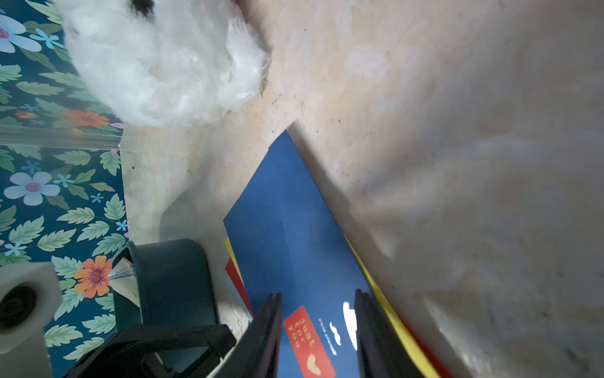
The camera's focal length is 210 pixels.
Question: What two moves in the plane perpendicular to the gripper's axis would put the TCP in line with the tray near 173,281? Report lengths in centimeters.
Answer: Left: 14.6 centimeters / down: 9.7 centimeters.

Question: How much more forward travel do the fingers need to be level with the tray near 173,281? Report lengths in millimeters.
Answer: Around 92 millimeters.

